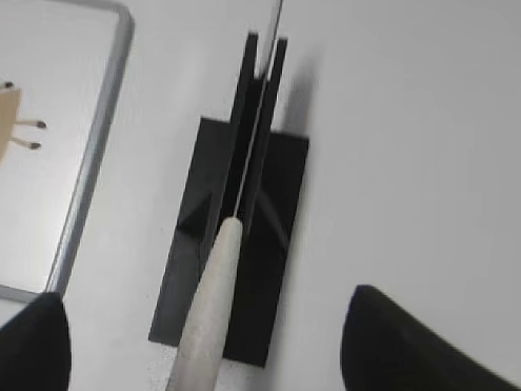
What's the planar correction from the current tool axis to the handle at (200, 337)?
left by 0.2 cm, down by 5.0 cm
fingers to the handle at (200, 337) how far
8.1 cm
